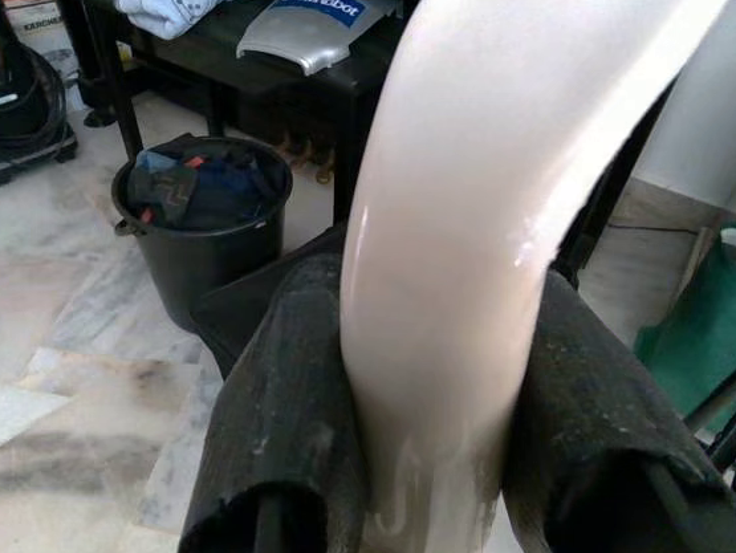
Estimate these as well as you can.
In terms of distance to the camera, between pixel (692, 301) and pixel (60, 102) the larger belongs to pixel (60, 102).
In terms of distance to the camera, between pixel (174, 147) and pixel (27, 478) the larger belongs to pixel (174, 147).
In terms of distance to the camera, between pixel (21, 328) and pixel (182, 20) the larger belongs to pixel (21, 328).
